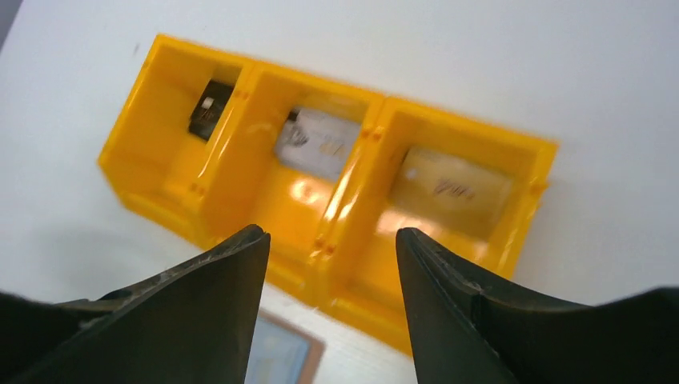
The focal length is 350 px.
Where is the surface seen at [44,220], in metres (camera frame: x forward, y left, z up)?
(0.444, 0.381, -0.039)

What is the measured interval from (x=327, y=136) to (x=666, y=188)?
0.908ft

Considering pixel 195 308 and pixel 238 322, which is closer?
pixel 195 308

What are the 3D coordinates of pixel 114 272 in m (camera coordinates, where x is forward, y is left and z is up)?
(0.397, 0.257, -0.095)

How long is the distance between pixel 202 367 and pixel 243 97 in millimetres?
249

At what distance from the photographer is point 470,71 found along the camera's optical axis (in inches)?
12.73

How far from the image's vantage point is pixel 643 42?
0.936 feet

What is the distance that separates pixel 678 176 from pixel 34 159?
711 mm

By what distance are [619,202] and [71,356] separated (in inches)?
13.50

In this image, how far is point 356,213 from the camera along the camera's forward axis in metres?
0.257

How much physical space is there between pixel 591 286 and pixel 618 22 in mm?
226

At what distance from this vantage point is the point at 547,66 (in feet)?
0.997

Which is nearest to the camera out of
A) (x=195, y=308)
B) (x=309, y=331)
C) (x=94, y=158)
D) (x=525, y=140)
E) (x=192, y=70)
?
(x=195, y=308)

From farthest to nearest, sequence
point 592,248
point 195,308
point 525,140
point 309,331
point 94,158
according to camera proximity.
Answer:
point 94,158 > point 309,331 > point 592,248 > point 525,140 > point 195,308

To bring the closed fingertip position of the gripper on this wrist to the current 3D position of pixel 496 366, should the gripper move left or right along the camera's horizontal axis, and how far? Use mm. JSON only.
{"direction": "right", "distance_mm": 31}

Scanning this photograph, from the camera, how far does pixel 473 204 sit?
29.3 cm

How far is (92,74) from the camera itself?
1.547ft

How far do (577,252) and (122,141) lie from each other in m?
0.414

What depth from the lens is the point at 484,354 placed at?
0.211 feet

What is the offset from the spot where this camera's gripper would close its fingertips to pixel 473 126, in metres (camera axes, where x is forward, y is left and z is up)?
(0.084, -0.095, 0.062)

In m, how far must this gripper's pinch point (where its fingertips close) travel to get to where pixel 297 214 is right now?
0.194

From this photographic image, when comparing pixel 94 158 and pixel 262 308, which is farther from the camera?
pixel 94 158

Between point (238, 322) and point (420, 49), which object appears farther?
point (420, 49)

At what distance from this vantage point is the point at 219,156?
0.286m

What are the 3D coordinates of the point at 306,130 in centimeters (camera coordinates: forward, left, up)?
(33.9, 3.0, 5.9)

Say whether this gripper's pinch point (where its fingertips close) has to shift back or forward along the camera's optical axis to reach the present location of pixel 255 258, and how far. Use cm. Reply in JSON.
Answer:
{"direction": "back", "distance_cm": 2.0}

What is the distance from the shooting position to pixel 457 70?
327 mm
